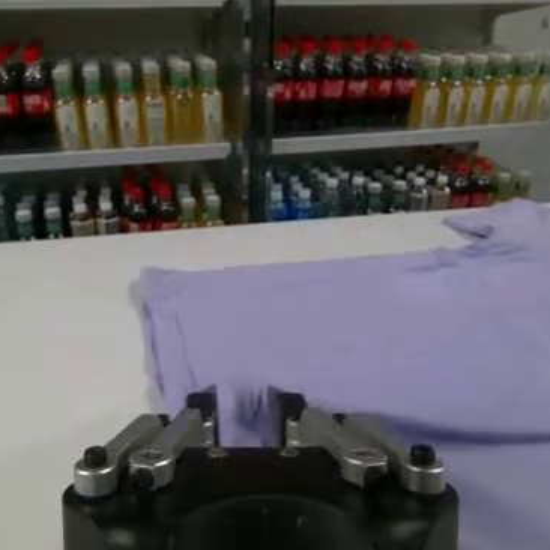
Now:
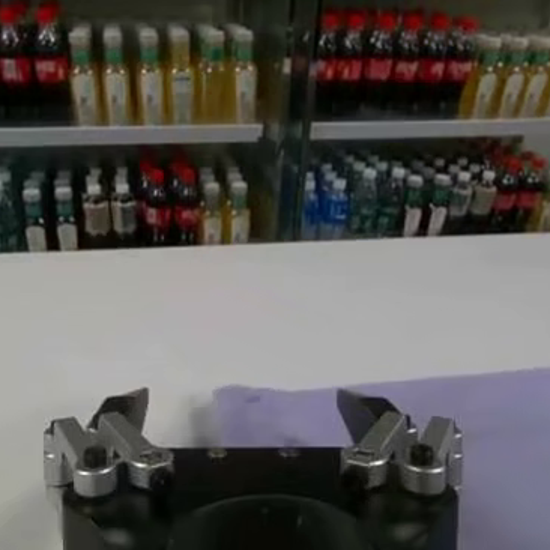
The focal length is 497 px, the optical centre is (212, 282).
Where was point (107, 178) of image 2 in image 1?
[92, 197]
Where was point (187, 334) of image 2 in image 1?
[135, 288]
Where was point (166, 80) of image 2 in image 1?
[140, 107]
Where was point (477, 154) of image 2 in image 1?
[433, 161]
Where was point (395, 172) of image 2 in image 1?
[356, 180]
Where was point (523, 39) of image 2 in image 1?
[461, 57]
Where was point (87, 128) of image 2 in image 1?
[72, 152]
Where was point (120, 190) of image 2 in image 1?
[104, 207]
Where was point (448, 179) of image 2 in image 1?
[405, 184]
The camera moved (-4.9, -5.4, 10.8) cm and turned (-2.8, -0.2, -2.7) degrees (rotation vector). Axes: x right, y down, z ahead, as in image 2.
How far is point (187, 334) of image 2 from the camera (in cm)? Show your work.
Same point in image 1: (135, 288)
Lens distortion: small
Without the rotation = (135, 288) rotated by (2.8, 0.2, 2.7) degrees = (137, 260)
Parallax in y = 260 - 334 = -74 px
Pixels from centre = 260 - 282 = -22 px
Depth = (focal length * move down - pixels from centre * move ahead) / parallax = (497 * (-5.4) - (-22) * 10.8) / (-74) = (-2683.8 - (-237.6)) / (-74) = -2446.2 / (-74) = 33.1 cm
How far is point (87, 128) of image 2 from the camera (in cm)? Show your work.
Same point in image 1: (72, 152)
Lens distortion: small
Without the rotation = (72, 152) rotated by (2.8, 0.2, 2.7) degrees = (79, 119)
Parallax in y = 119 - 128 = -9 px, too small to triangulate
Estimated depth: about 109.6 cm
